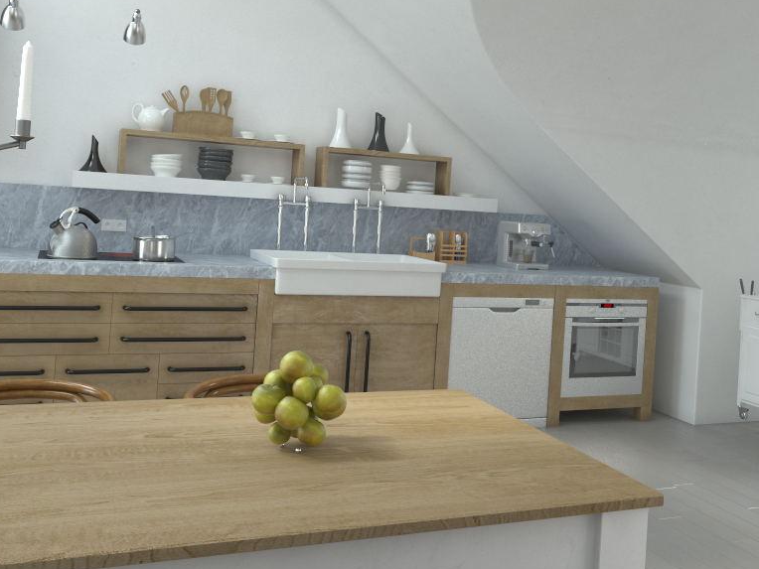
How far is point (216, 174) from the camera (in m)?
5.428
